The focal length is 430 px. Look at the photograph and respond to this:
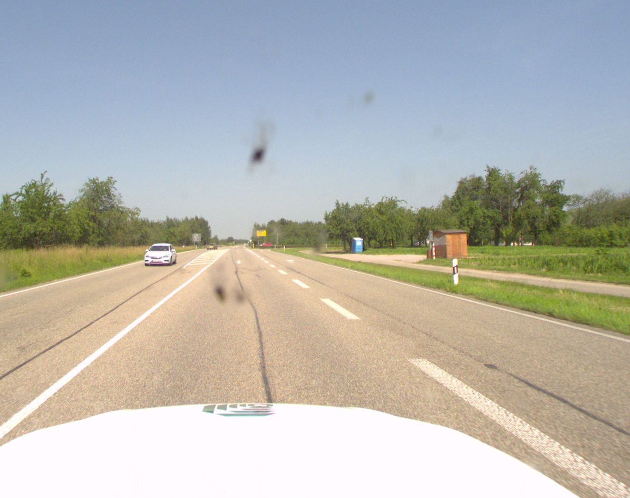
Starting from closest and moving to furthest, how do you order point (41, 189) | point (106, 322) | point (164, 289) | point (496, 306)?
point (106, 322)
point (496, 306)
point (164, 289)
point (41, 189)

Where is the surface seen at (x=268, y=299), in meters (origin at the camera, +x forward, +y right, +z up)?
(11.38, -1.29, -1.30)

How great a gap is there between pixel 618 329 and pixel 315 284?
28.6 ft

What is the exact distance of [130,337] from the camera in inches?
256

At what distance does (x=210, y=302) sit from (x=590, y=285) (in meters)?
14.9

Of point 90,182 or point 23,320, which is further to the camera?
point 90,182

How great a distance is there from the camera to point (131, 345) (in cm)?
602

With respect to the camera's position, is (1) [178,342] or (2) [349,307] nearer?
(1) [178,342]

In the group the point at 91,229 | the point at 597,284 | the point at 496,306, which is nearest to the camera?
the point at 496,306

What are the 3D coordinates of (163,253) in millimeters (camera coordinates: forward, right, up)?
(28272, -10459, -319)

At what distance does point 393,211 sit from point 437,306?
57.0 m

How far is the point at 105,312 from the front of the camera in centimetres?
887

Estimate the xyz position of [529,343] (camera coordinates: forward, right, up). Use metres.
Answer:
(6.99, 2.96, -1.33)

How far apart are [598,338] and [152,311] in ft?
26.1

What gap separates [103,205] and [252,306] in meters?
52.5

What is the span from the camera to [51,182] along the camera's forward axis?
34600mm

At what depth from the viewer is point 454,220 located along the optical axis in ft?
236

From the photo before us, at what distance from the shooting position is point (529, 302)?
10572 mm

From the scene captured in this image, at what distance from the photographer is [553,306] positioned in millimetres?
9720

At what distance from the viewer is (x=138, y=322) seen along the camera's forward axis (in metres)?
7.78

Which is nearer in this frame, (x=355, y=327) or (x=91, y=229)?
(x=355, y=327)

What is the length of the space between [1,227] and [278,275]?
32443mm

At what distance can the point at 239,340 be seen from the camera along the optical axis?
6.45m
